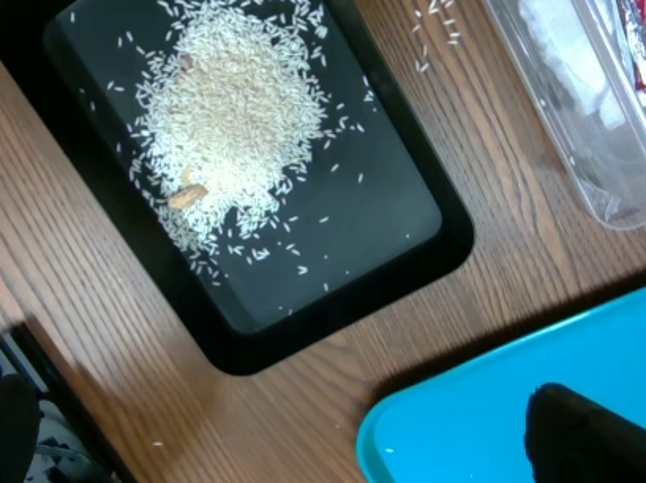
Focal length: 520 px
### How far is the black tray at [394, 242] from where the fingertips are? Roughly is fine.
approximately 26 cm

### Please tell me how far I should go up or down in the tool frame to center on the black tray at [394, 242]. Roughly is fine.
9 cm down

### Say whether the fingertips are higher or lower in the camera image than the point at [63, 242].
lower

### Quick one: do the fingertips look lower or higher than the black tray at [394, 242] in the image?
lower

